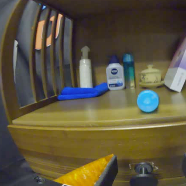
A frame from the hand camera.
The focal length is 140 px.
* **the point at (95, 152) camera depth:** 194 millimetres
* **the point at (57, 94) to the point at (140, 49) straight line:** 363 millimetres
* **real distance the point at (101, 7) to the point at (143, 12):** 179 millimetres
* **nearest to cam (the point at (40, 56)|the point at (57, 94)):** The point at (40, 56)
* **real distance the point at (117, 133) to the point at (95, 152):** 56 millimetres
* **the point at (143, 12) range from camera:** 466 millimetres
